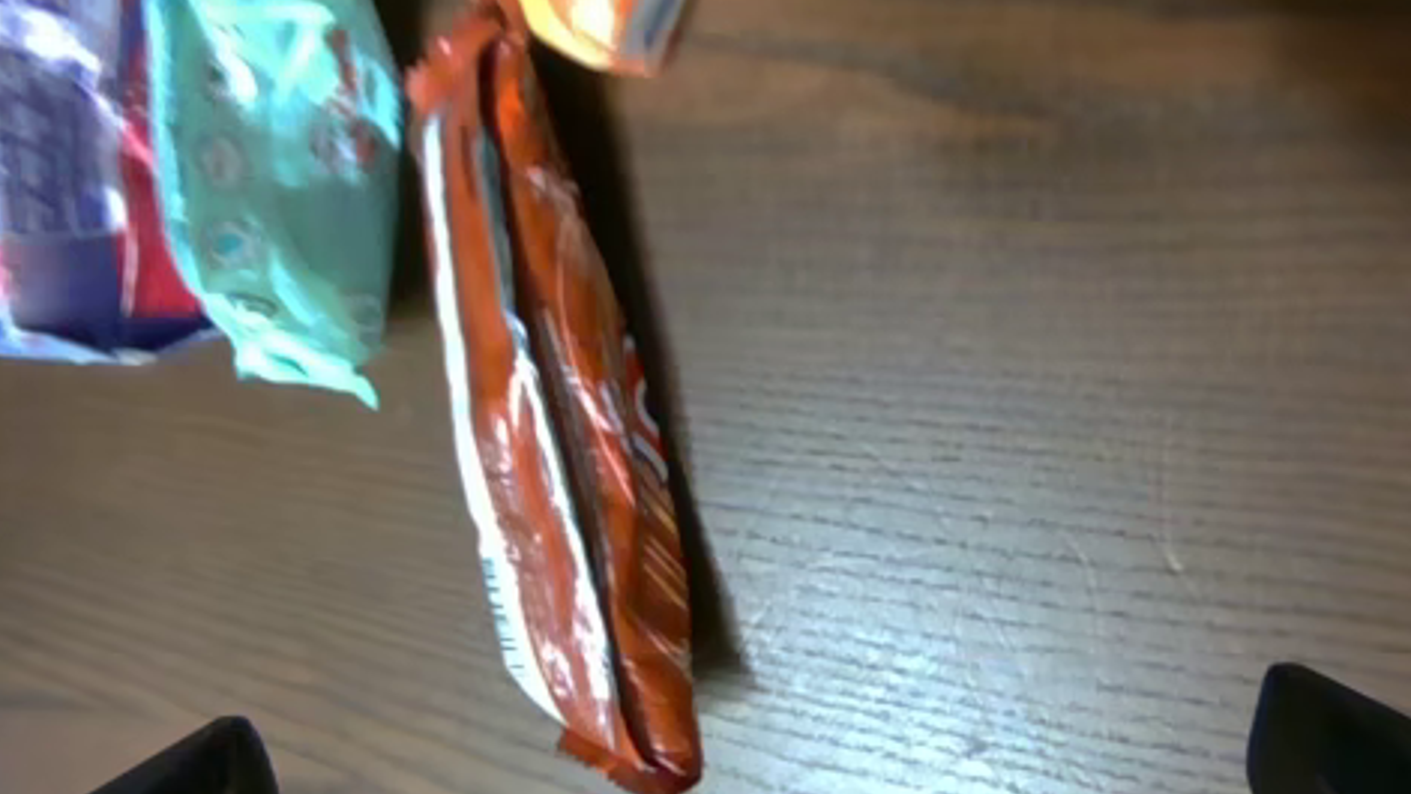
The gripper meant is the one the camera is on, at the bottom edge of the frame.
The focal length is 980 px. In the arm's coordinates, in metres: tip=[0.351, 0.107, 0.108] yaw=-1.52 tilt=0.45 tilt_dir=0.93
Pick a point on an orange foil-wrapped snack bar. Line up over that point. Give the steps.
Orange foil-wrapped snack bar: at (555, 435)
Where the gripper would land: (931, 513)
Offset right in the picture ≈ -0.071 m
Offset up in the picture ≈ 0.017 m
Picture right, in the arm's axes = (cos(yaw), sin(yaw)) = (cos(-1.52), sin(-1.52)) = (0.051, -0.999)
Picture up, in the arm's axes = (-sin(yaw), cos(yaw)) = (0.999, 0.051)
Move = offset right × picture right + offset up × picture up = -0.071 × (0.051, -0.999) + 0.017 × (0.999, 0.051) = (0.013, 0.072) m
Target = tip + move = (0.351, 0.107) + (0.013, 0.072) = (0.364, 0.179) m
Length of the move = √(0.013² + 0.072²) = 0.073 m
Lined up before moving (within 0.02 m)? 0.073 ≥ 0.02, so no
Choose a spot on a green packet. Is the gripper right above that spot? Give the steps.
Green packet: at (271, 61)
Where the gripper would land: (931, 513)
Offset right in the picture ≈ -0.131 m
Offset up in the picture ≈ 0.093 m
Picture right, in the arm's axes = (cos(yaw), sin(yaw)) = (cos(-1.52), sin(-1.52)) = (0.051, -0.999)
Picture up, in the arm's axes = (-sin(yaw), cos(yaw)) = (0.999, 0.051)
Move = offset right × picture right + offset up × picture up = -0.131 × (0.051, -0.999) + 0.093 × (0.999, 0.051) = (0.086, 0.136) m
Target = tip + move = (0.351, 0.107) + (0.086, 0.136) = (0.437, 0.243) m
Length of the move = √(0.086² + 0.136²) = 0.161 m
Lined up (within 0.02 m)? 0.161 ≥ 0.02, so no
